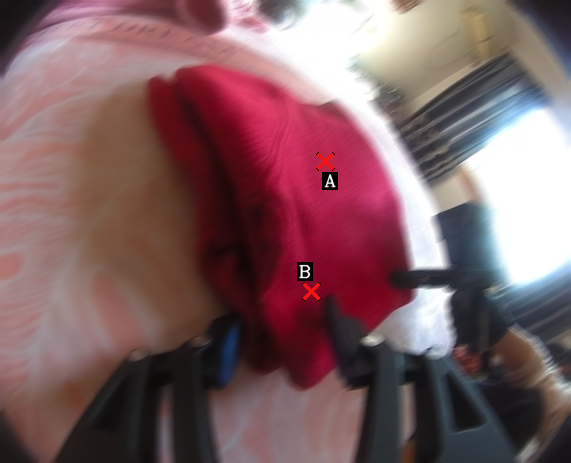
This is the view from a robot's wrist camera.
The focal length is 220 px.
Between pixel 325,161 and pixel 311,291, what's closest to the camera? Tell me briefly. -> pixel 311,291
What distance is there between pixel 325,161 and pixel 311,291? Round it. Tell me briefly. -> approx 10 cm
